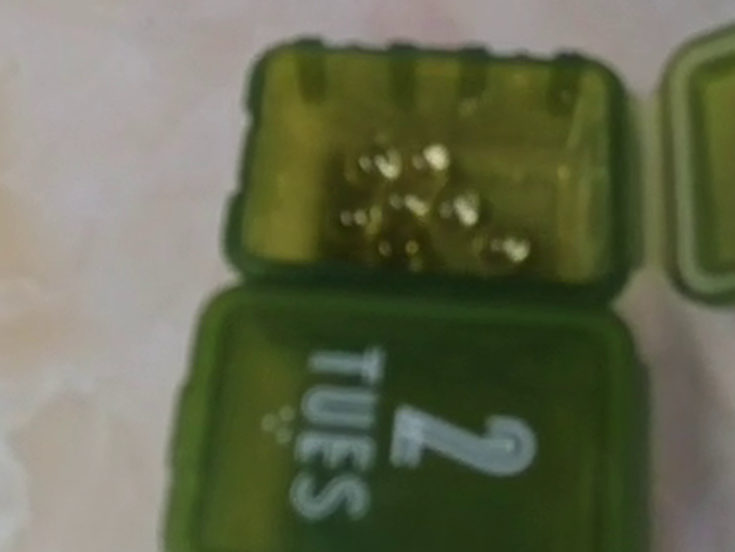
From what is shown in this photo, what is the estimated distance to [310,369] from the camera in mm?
88

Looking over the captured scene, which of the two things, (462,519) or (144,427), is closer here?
(462,519)

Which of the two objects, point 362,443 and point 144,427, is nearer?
point 362,443

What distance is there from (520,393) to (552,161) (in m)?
0.032

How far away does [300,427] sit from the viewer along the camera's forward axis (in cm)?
8.6

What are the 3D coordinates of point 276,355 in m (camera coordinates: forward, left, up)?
(0.089, 0.008, -0.007)

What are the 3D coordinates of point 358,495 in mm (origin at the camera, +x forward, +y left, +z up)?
(83, 1, -18)

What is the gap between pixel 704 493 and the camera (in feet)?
0.355

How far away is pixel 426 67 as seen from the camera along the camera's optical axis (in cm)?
10.7

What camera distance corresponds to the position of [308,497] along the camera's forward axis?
0.084 metres

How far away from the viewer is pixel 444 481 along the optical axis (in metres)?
0.083

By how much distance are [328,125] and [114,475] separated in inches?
1.78

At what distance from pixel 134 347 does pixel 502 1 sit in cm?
6.6

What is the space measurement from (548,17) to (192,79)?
0.048 meters

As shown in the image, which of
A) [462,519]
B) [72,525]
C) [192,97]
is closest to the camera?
[462,519]

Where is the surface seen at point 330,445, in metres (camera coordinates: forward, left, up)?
(0.085, 0.003, -0.014)

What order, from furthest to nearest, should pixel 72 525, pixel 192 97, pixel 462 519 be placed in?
pixel 192 97, pixel 72 525, pixel 462 519

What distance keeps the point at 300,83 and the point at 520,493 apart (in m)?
0.051

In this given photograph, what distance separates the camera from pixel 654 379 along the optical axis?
113mm

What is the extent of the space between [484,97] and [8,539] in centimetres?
7.1

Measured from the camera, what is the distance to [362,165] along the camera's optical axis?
0.111 meters

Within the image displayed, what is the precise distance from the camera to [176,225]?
12.1 centimetres
